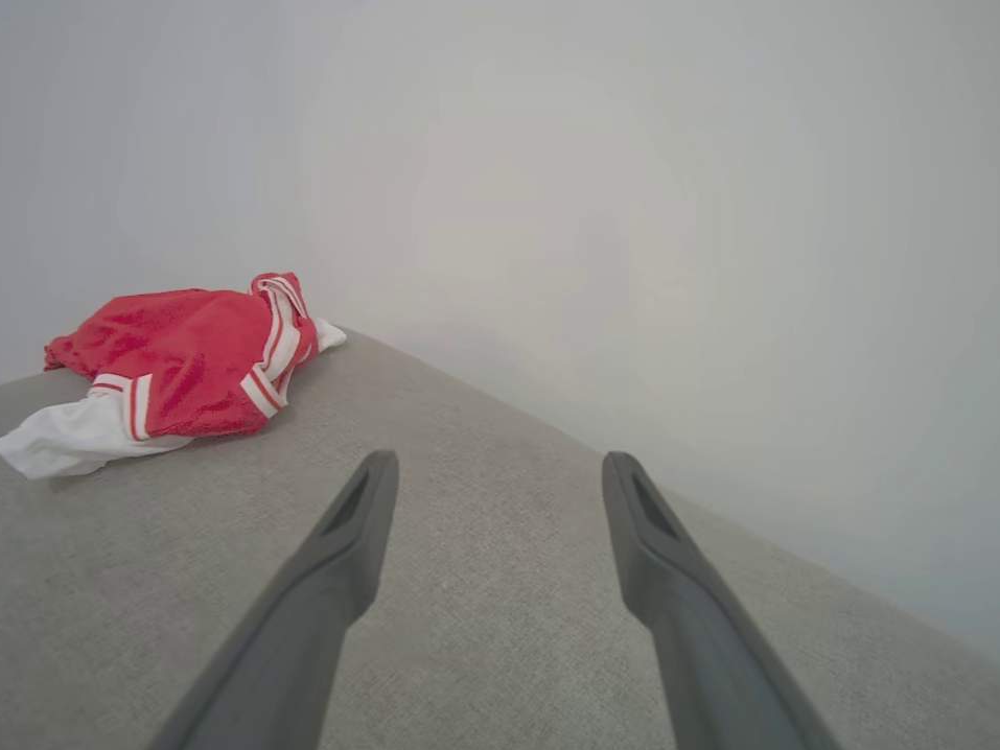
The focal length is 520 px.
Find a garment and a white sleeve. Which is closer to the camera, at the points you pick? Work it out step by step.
Garment: pixel (190, 356), depth ≈ 35.7 cm
White sleeve: pixel (70, 437), depth ≈ 30.3 cm
Comparison: 30.3 < 35.7
Closer: white sleeve
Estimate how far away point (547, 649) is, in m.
0.24
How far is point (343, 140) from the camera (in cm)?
69.1
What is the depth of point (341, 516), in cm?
9.0
